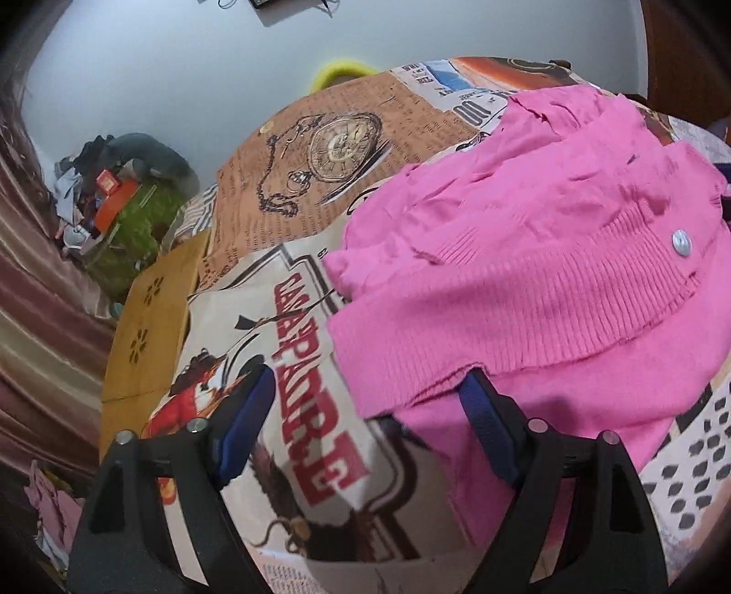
Does this frame include the printed tablecloth?
Yes
How long would a straight line from the point at x=205, y=105 to the pink knit cardigan located at x=526, y=256 be? [centimeters]
If something is missing from the image, reply skip.
142.7 cm
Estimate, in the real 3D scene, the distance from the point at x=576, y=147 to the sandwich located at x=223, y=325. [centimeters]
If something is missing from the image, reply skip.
skip
How far is the point at x=511, y=116 to the point at x=199, y=341? [centimeters]
42.1 cm
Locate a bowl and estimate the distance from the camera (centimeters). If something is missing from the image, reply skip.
skip
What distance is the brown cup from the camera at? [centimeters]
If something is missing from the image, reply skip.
skip
Which is closer to the camera if you compare the yellow board and the point at x=391, y=346? If something is missing from the image, reply skip.
The point at x=391, y=346
